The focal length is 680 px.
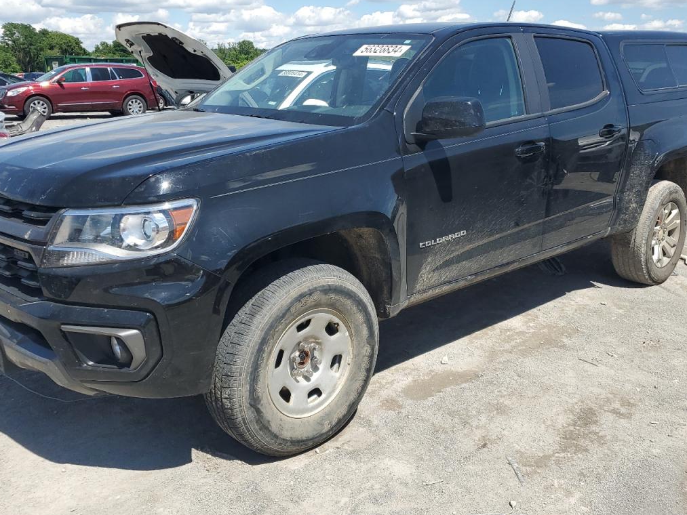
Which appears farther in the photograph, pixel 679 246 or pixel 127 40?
pixel 127 40

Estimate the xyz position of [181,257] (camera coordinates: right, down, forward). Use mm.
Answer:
(-594, -2, 2513)

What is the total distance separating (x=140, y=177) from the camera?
99.8 inches

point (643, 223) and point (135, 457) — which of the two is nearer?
point (135, 457)

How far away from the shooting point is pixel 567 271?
578cm

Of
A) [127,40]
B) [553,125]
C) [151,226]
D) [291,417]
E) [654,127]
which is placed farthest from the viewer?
[127,40]

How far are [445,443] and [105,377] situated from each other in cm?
155

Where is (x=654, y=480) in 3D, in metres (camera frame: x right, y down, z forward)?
(1.33, 0.95, 2.91)

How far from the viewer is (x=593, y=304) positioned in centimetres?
502

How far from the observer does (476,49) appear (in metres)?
3.69

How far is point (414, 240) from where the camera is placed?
330 centimetres

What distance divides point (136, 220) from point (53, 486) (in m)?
1.24

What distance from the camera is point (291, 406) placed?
300 centimetres

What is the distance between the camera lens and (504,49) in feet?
12.6

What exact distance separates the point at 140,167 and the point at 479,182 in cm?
175

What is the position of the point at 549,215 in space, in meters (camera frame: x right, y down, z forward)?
(1.23, -0.25, 4.03)

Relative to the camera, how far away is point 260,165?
2738 millimetres

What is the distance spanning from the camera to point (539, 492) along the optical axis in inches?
112

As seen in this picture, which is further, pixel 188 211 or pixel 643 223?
pixel 643 223

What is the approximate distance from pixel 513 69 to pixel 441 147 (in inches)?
35.7

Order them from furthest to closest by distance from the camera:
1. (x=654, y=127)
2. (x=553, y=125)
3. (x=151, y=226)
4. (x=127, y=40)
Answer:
(x=127, y=40)
(x=654, y=127)
(x=553, y=125)
(x=151, y=226)

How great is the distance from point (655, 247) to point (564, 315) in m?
1.04

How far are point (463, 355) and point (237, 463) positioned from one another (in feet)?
5.38
